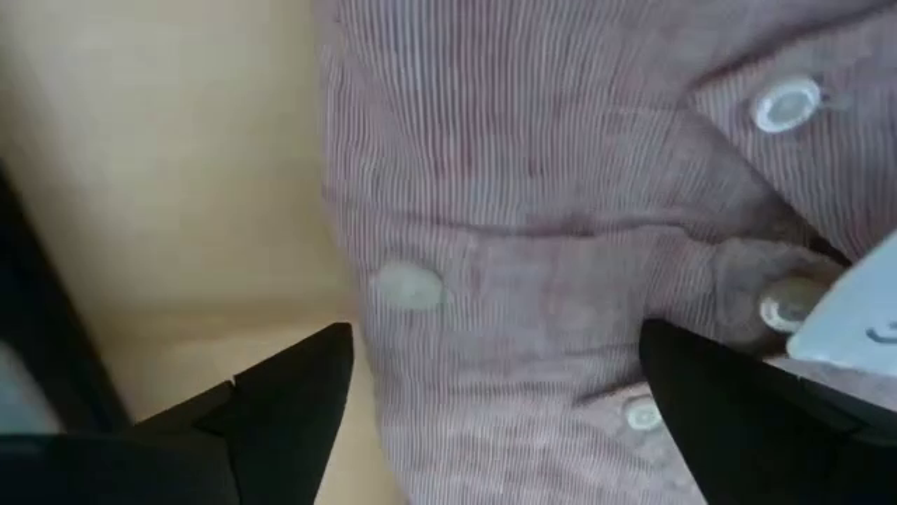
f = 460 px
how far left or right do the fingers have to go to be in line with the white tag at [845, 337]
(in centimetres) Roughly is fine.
Right: 6 centimetres
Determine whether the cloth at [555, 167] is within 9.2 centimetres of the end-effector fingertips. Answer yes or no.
Yes
